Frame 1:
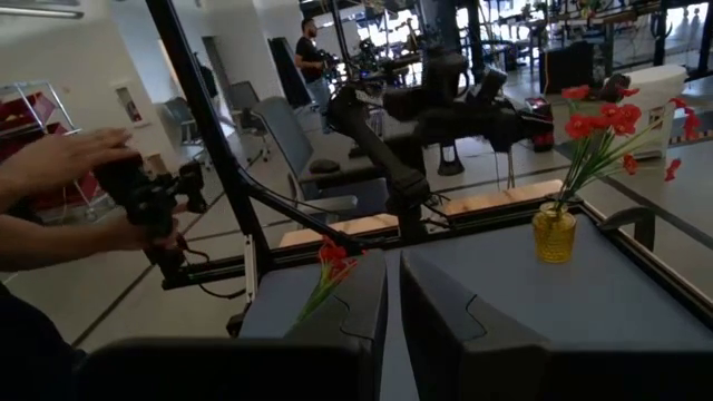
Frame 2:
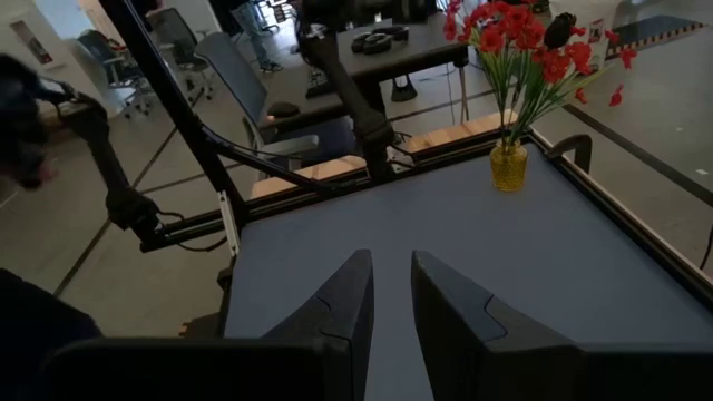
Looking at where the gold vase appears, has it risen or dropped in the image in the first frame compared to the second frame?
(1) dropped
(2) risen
1

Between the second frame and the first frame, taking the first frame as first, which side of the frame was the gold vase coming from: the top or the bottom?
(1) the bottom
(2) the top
1

